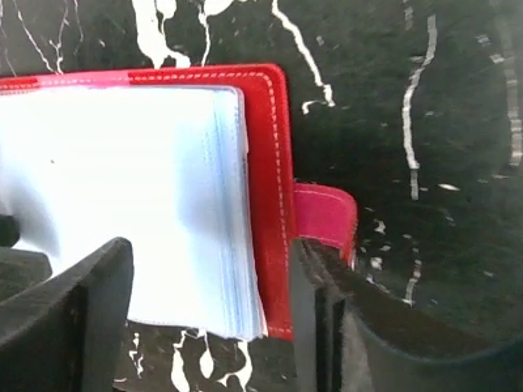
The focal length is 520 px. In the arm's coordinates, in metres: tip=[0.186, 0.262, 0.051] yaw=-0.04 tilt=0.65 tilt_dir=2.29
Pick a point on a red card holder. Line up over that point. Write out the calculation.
Red card holder: at (272, 197)
Spot straight below the gripper: (249, 209)
Offset right in the picture ≈ 0.007 m
Offset up in the picture ≈ 0.004 m
Picture right, in the arm's axes = (cos(yaw), sin(yaw)) = (cos(-0.04), sin(-0.04)) = (0.999, -0.040)
Picture up, in the arm's axes = (-sin(yaw), cos(yaw)) = (0.040, 0.999)
Move = offset right · picture right + offset up · picture up = 0.007 · (0.999, -0.040) + 0.004 · (0.040, 0.999) = (0.007, 0.004) m
Target = tip + move = (0.186, 0.262) + (0.007, 0.004) = (0.193, 0.266) m
Distance to move = √(0.007² + 0.004²) = 0.008 m
Already lined up (within 0.02 m)? 0.008 < 0.02, so yes
